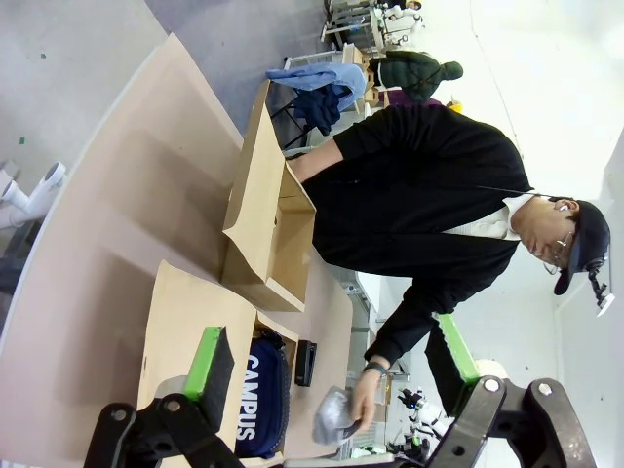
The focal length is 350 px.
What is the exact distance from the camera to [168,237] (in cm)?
46.4

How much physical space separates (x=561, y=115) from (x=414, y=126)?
335.0 centimetres

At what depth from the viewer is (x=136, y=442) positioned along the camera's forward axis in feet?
0.271

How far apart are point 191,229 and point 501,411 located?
1.614 ft

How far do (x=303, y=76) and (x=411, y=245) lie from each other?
1925mm

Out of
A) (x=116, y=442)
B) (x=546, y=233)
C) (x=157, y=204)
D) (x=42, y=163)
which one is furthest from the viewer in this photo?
(x=42, y=163)

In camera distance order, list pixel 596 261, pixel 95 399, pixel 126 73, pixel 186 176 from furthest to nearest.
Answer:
pixel 126 73 → pixel 596 261 → pixel 186 176 → pixel 95 399

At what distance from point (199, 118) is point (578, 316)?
438.4 centimetres

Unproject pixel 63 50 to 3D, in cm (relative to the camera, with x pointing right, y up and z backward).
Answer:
(-84.0, 64.0, -85.9)

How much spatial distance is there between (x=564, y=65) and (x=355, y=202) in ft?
12.119

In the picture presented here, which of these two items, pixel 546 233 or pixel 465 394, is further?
pixel 546 233

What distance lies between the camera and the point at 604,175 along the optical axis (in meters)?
2.788

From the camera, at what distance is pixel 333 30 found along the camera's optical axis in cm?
356.5

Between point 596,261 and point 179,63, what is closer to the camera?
point 179,63

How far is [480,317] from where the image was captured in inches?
153.83

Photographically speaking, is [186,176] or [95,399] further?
[186,176]

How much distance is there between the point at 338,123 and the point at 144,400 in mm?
2946

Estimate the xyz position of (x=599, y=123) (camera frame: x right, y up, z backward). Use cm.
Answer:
(304.5, 122.8, -270.5)

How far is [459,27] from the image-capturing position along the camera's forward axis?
130.92 inches

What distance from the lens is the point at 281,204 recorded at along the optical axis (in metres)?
0.777

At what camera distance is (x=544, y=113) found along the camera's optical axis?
3014 mm

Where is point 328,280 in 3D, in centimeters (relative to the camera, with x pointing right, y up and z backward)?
(5.1, -13.0, -110.7)

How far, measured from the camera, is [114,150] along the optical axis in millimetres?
374
